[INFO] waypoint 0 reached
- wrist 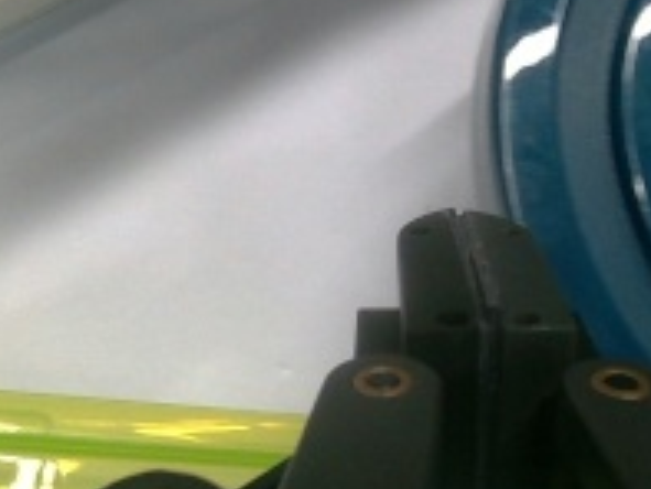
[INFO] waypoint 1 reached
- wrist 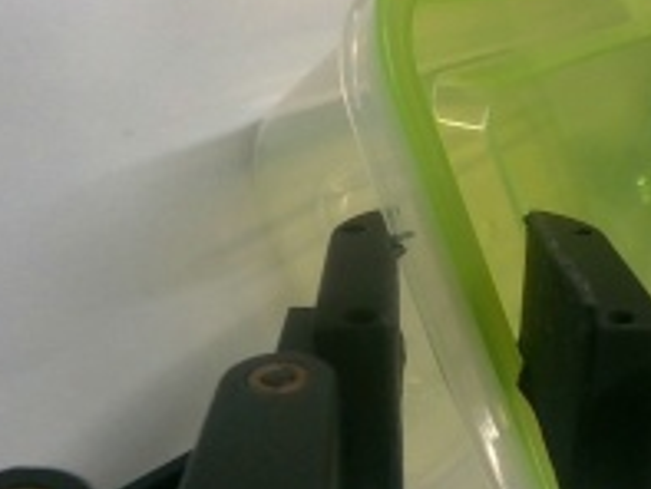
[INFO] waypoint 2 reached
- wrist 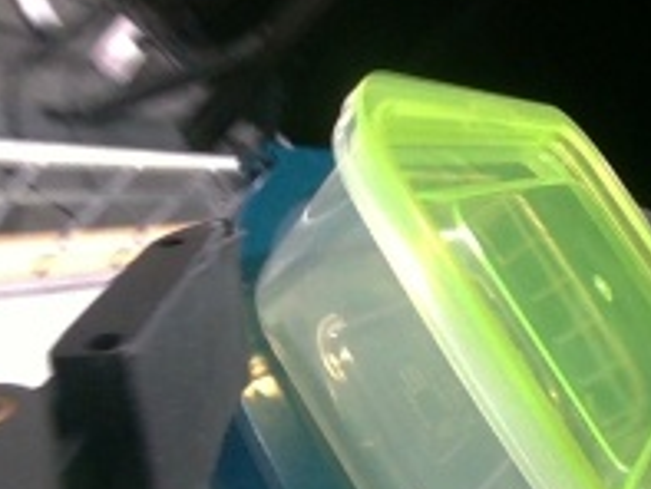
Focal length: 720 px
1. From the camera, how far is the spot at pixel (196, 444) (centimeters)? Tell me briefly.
9.1 cm.
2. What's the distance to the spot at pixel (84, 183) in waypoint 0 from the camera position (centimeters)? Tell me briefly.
17.5 cm from the camera.
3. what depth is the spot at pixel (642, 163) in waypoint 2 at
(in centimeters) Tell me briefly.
Depth: 118.4 cm.
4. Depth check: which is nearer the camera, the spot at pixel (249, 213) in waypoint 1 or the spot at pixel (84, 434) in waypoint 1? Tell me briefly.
The spot at pixel (84, 434) in waypoint 1 is closest.
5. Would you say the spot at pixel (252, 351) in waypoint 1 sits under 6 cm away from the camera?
no
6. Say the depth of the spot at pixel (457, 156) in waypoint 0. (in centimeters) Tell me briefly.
About 17.9 cm.
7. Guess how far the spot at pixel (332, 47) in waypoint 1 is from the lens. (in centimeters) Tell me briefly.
Roughly 16.1 cm.
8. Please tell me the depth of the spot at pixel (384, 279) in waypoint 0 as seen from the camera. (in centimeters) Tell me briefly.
It's about 17.0 cm away.
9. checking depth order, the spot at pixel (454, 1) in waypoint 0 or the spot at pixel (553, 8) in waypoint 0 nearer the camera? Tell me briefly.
The closer one is the spot at pixel (553, 8) in waypoint 0.
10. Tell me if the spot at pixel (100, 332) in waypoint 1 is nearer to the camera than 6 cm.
no
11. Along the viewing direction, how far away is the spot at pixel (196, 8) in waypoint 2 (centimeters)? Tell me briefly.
It's about 147.4 cm away.
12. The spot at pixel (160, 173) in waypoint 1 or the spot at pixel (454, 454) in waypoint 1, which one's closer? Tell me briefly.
The spot at pixel (160, 173) in waypoint 1 is closer.
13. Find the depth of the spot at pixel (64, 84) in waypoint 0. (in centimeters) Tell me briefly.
Its depth is about 18.2 cm.
